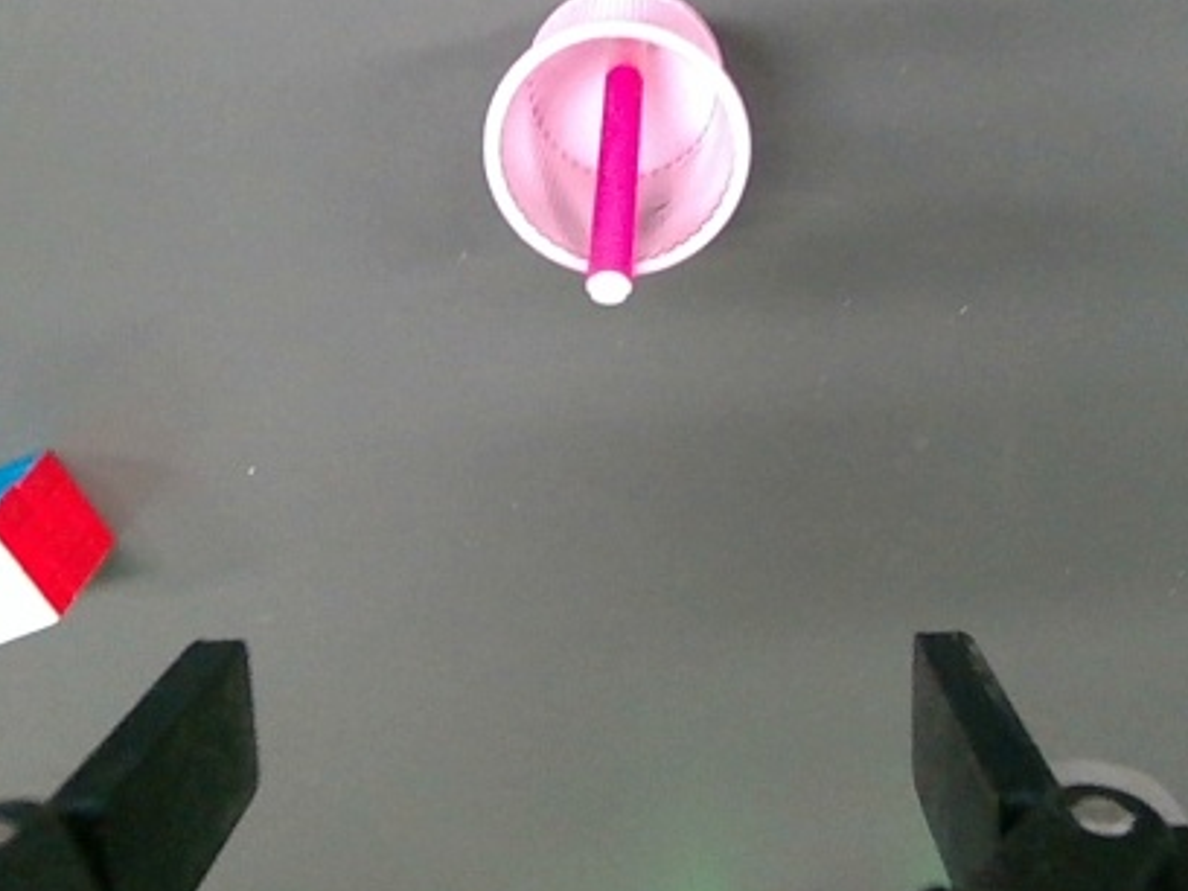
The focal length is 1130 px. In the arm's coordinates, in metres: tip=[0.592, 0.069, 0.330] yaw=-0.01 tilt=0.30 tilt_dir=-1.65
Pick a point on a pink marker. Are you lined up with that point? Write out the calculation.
Pink marker: pixel (618, 181)
Spot straight below the gripper: (641, 189)
Gap right in the image: about -0.008 m
Gap up in the image: about 0.004 m
Image right, in the arm's axes = (cos(yaw), sin(yaw)) = (cos(-0.01), sin(-0.01)) = (1.000, -0.010)
Image up, in the arm's axes = (-sin(yaw), cos(yaw)) = (0.010, 1.000)
Move = gap right * image right + gap up * image up = -0.008 * (1.000, -0.010) + 0.004 * (0.010, 1.000) = (-0.008, 0.004) m
Goal = tip + move = (0.592, 0.069) + (-0.008, 0.004) = (0.584, 0.073) m
Length of the move = sqrt((-0.008)^2 + 0.004^2) = 0.009 m
Lined up (within 0.02 m)? 0.009 < 0.02, so yes
